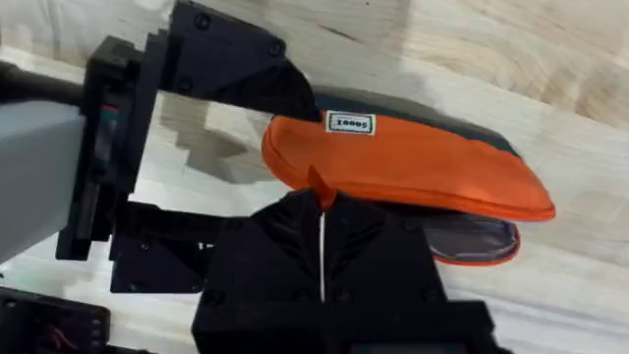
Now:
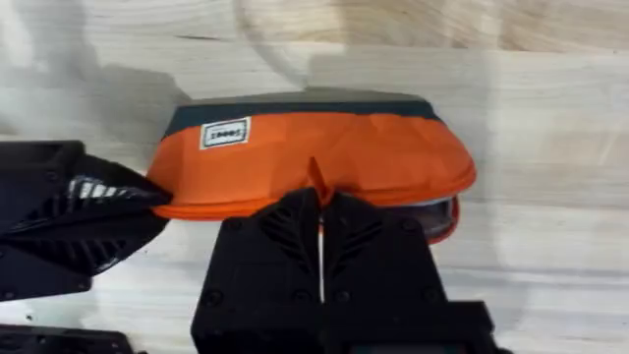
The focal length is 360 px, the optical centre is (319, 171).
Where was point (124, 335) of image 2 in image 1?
[108, 312]
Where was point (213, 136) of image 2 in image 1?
[339, 122]
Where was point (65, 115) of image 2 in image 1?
hidden
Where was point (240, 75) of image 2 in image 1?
[360, 75]
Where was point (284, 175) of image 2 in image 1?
[416, 173]
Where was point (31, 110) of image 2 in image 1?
hidden
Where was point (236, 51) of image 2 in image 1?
[366, 54]
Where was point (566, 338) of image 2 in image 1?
out of view
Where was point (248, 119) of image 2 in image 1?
[373, 116]
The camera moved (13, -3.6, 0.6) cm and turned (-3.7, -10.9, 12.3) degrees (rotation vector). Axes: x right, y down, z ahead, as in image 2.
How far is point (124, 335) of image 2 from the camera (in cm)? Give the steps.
In image 1: (108, 312)
Lens distortion: small
With the camera's turn undone = (108, 312) rotated by (3.7, 10.9, -12.3) degrees = (223, 307)
Disparity in x = 223 - 124 = 99 px
Pixels from centre = 223 - 319 = -96 px
Depth = (focal length × move right - pixels from centre × move ahead) / disparity = (360 × 13 - (-96) × 0.6) / 99 = (4680 - (-57.6)) / 99 = 4737.6 / 99 = 47.9 cm
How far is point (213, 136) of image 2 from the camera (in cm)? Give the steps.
In image 1: (339, 122)
Lens distortion: small
With the camera's turn undone = (339, 122) rotated by (3.7, 10.9, -12.3) degrees = (395, 86)
Disparity in x = 395 - 213 = 182 px
Pixels from centre = 395 - 319 = 76 px
Depth = (focal length × move right - pixels from centre × move ahead) / disparity = (360 × 13 - 76 × 0.6) / 182 = (4680 - 45.6) / 182 = 4634.4 / 182 = 25.5 cm
